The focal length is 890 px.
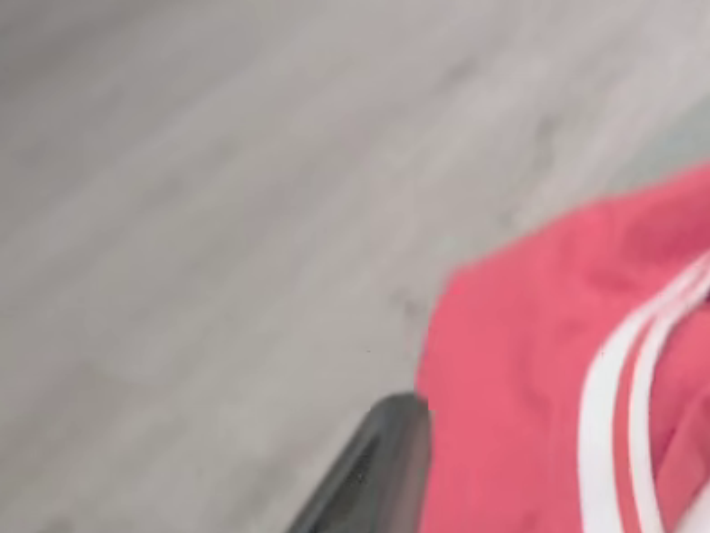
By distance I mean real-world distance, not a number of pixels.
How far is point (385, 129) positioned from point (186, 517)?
517 millimetres

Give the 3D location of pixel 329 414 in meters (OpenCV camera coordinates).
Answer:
(-0.020, 0.125, 0.764)

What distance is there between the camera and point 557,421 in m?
0.188

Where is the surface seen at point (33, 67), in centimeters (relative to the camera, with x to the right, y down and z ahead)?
(-42.5, -26.8, 138.9)

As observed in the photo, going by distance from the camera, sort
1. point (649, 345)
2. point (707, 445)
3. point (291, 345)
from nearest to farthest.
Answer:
1. point (707, 445)
2. point (649, 345)
3. point (291, 345)

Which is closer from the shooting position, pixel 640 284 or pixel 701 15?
pixel 640 284

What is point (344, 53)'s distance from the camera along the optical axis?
47.90 inches

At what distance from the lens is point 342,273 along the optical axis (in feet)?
2.951

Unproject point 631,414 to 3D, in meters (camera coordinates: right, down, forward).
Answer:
(0.057, 0.031, 0.179)

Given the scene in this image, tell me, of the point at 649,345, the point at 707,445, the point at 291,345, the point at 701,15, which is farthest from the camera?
the point at 701,15

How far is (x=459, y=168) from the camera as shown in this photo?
0.972 m

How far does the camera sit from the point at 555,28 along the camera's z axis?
114.7 cm

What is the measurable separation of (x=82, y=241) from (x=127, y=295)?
123 mm

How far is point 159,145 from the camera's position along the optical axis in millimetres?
1156

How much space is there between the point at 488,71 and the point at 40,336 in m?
0.573

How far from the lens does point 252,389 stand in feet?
2.676

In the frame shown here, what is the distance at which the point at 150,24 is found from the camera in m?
1.410

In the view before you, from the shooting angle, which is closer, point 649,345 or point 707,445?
point 707,445

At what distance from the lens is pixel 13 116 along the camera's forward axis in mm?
1292

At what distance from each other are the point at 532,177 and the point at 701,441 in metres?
0.779

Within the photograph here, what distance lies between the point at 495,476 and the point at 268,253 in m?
0.768

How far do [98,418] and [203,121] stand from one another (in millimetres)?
452
